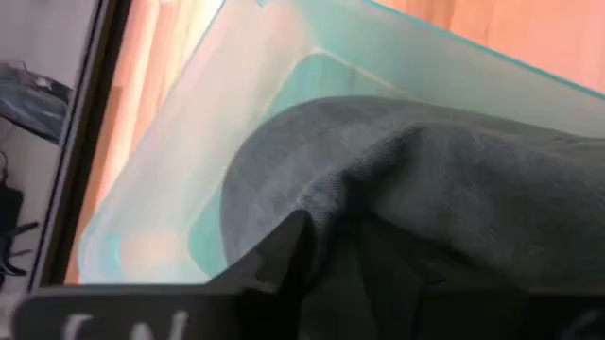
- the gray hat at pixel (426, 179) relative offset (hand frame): 1 inch to the right, then 1 inch up, then 0 inches back
